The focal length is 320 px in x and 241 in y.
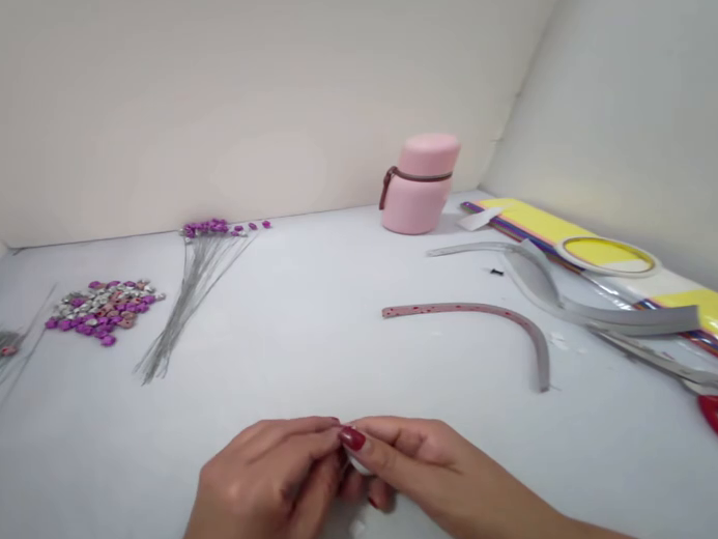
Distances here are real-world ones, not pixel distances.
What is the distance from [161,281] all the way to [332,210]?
323 millimetres

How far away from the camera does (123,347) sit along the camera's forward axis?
0.275 metres

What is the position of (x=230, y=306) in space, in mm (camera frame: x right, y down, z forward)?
(-145, 56, 346)

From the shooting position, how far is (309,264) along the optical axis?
0.424 meters

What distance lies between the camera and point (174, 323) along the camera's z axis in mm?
311

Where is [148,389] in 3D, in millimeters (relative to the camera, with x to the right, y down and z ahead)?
(-181, 141, 245)

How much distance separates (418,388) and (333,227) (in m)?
0.324

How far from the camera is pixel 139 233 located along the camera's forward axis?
448mm

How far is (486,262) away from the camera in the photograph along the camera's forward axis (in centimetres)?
46.0

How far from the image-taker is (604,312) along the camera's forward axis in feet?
1.323

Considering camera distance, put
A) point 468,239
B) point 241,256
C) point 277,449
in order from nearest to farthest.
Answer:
point 277,449, point 241,256, point 468,239

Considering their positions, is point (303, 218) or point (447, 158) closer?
point (447, 158)

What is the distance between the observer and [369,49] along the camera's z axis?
0.544 metres

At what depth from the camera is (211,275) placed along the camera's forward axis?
38.2cm

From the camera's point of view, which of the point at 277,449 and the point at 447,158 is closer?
the point at 277,449

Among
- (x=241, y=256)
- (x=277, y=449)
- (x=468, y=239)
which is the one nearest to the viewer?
(x=277, y=449)

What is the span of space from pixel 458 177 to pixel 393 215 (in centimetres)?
24.6

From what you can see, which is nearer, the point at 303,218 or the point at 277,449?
the point at 277,449

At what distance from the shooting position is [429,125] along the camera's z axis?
0.602m

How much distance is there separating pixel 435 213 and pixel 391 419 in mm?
377

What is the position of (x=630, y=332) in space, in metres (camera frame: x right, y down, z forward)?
(0.238, 0.077, 0.381)

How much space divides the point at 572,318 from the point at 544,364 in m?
0.086

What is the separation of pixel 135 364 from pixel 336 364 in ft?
0.622
